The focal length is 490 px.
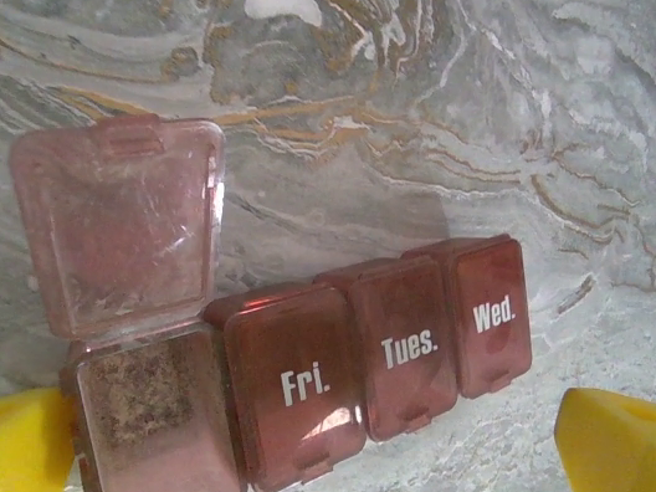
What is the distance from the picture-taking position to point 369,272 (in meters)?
0.111

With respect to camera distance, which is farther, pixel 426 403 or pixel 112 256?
pixel 426 403

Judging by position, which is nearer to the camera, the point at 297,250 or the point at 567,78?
the point at 297,250

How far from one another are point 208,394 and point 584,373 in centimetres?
15.6

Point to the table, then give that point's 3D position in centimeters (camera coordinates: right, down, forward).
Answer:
(488,83), at (5.2, -5.3, 15.9)

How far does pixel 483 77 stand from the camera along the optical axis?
15.8cm

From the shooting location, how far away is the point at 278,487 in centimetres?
10.2

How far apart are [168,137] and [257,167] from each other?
43mm

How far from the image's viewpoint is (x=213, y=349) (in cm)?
9.3

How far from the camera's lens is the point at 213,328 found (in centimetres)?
9.5

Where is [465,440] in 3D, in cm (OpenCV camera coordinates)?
(4.4, 6.2, 15.9)

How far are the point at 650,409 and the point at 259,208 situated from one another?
8.7cm

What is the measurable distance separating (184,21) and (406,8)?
67mm

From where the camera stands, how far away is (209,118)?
0.369 ft

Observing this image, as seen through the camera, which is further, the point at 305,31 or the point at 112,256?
the point at 305,31

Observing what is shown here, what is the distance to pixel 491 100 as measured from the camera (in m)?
0.160

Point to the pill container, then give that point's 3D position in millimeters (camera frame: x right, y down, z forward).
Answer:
[365,350], at (8, 23, 109)

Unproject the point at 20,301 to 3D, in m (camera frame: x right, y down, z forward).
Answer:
(-0.061, 0.011, 0.094)

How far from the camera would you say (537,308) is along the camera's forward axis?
175 mm
